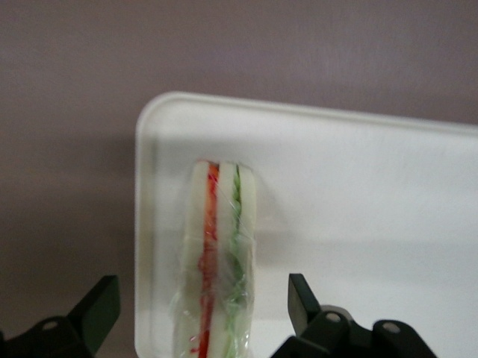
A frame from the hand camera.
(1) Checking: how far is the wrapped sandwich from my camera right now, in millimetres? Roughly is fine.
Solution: 176 mm.
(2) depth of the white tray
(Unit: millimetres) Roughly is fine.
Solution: 232 mm.
